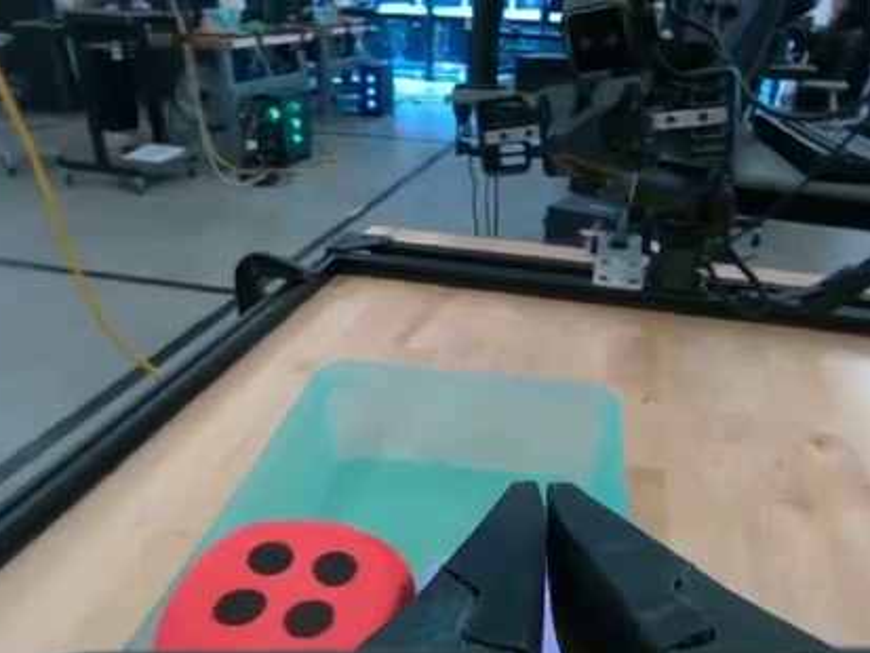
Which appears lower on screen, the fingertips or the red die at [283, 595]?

the red die at [283, 595]

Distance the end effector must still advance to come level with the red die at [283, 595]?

10.5cm

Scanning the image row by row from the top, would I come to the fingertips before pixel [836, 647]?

yes

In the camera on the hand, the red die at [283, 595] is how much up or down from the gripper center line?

down by 9.6cm

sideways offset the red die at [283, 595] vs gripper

left by 7.9cm

